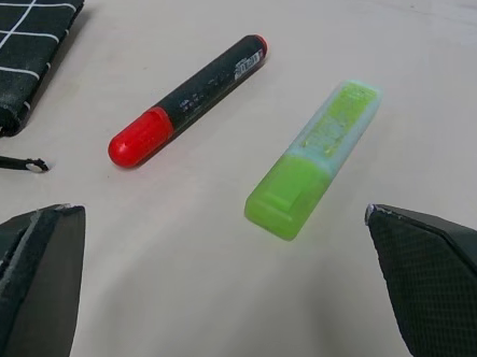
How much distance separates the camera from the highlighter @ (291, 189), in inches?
About 6.9 in.
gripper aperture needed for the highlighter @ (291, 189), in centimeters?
I'd put it at 2.3 cm.
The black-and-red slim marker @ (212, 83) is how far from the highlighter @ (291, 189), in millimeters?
Straight line: 75 mm.
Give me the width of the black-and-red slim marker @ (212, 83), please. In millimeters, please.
I'd put it at 18 mm.
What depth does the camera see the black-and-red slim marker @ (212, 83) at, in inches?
Roughly 8.6 in.
